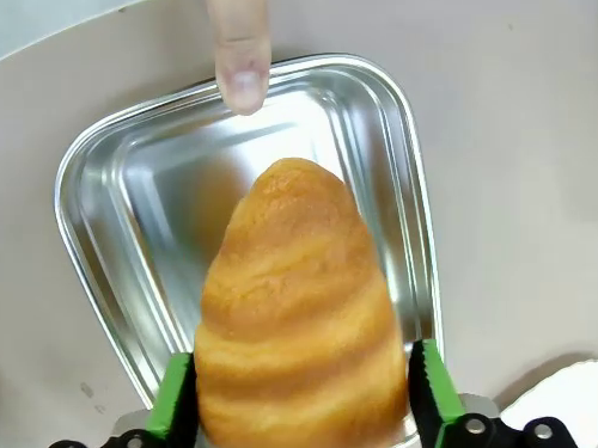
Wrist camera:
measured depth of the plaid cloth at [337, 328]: Plaid cloth not found
front-most of the surface at [102, 165], the surface at [61, 4]: The surface at [102, 165]
the surface at [190, 115] range from camera: 17.4 cm
bread in view: YES
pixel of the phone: Phone not visible
